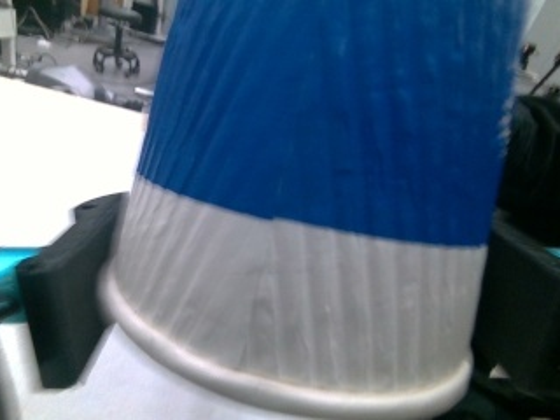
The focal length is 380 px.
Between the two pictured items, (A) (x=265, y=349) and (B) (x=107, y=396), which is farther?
(B) (x=107, y=396)

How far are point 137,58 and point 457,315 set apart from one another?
11.234 ft

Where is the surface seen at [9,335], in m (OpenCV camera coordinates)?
(-0.129, 0.060, 0.169)

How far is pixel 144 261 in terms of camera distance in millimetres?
69

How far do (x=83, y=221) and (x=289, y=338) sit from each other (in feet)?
0.175

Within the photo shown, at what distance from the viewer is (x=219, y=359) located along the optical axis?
63mm

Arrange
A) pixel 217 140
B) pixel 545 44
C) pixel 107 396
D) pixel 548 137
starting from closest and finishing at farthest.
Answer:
pixel 217 140 < pixel 107 396 < pixel 548 137 < pixel 545 44

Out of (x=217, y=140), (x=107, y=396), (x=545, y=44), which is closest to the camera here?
(x=217, y=140)

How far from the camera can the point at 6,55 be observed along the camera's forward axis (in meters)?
2.034

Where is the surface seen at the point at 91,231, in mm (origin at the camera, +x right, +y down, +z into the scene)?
(-40, 5, 77)

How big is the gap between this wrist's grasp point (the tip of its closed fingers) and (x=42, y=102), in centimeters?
42.5

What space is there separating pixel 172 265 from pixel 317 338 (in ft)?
0.090

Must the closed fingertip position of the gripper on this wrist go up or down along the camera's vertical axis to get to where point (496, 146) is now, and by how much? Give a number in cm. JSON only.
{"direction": "up", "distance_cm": 1.8}

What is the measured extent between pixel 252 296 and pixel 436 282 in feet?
0.102

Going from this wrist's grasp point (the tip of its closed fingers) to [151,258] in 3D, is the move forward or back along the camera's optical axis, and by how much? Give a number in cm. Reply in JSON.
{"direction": "back", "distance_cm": 4.6}

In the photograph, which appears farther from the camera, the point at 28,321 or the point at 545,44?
the point at 545,44

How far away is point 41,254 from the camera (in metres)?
0.069

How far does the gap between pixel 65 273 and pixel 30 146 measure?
32.4 centimetres

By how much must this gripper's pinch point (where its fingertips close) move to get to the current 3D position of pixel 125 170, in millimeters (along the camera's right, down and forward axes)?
(-140, -43, 219)

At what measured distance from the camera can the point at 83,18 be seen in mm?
3374

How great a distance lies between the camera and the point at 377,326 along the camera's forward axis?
6.3cm

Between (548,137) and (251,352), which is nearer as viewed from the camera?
(251,352)

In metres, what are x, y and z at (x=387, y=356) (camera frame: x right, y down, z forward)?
(0.018, 0.024, 0.065)

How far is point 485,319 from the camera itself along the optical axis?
8.8cm

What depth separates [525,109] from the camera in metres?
0.277

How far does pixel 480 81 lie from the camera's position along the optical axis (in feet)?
0.199

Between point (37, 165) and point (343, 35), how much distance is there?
0.323 meters
